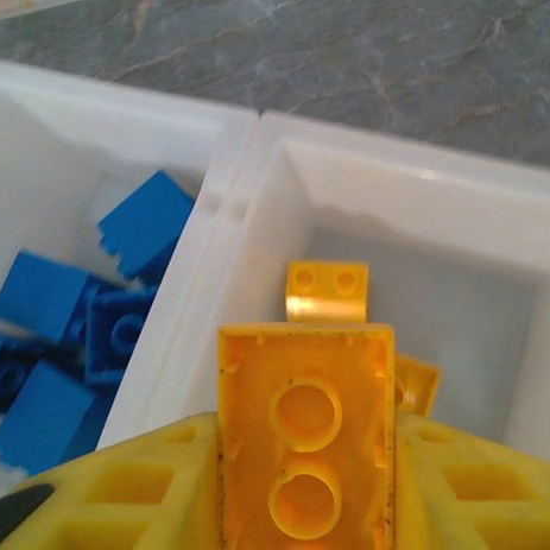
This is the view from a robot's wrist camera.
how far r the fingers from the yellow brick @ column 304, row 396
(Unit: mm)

Approximately 17 mm.

